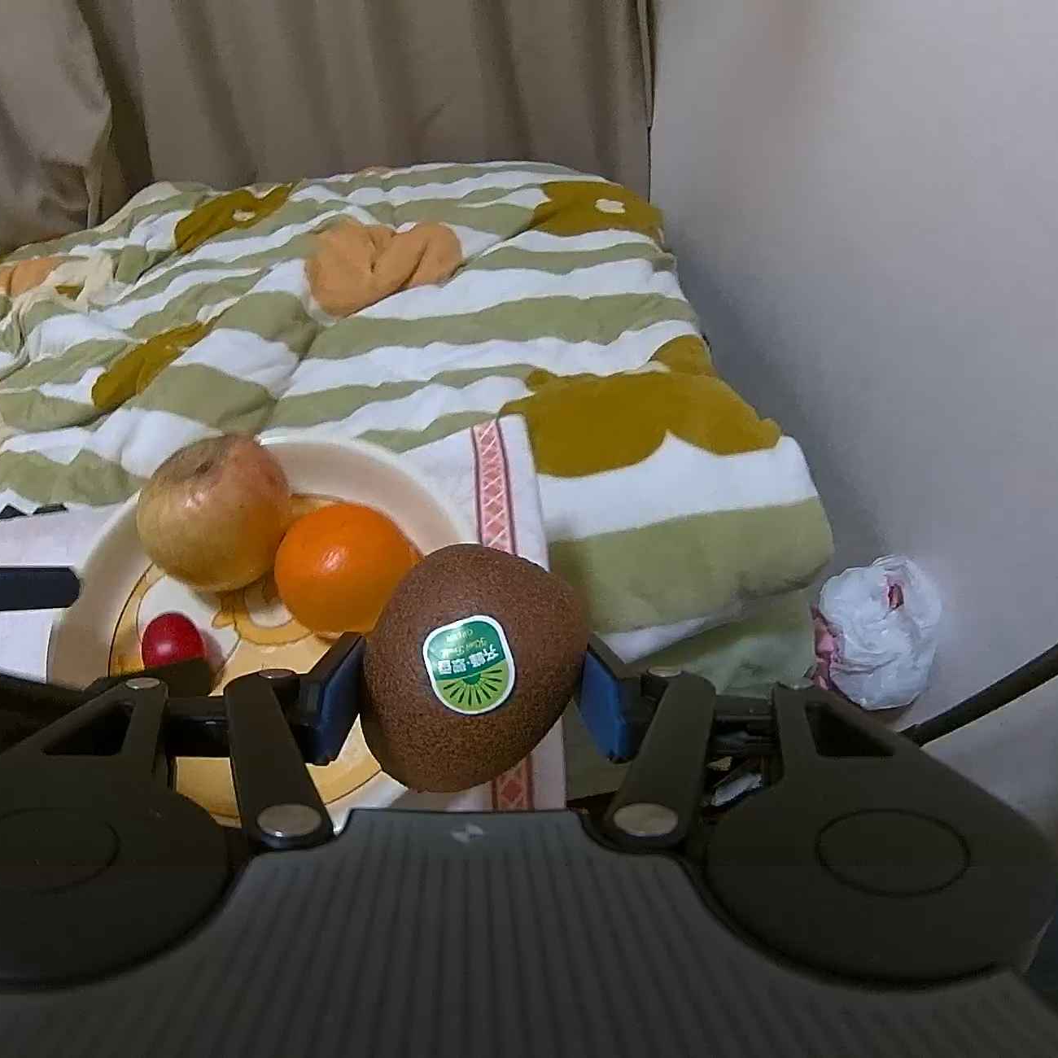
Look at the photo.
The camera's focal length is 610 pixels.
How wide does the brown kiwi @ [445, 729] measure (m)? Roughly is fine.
0.04 metres
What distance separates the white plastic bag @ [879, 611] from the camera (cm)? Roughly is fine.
51 centimetres
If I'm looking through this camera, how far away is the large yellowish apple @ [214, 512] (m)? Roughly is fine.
0.23 metres
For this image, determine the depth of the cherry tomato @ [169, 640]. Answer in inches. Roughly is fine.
9 inches
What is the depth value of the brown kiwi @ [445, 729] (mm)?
114 millimetres
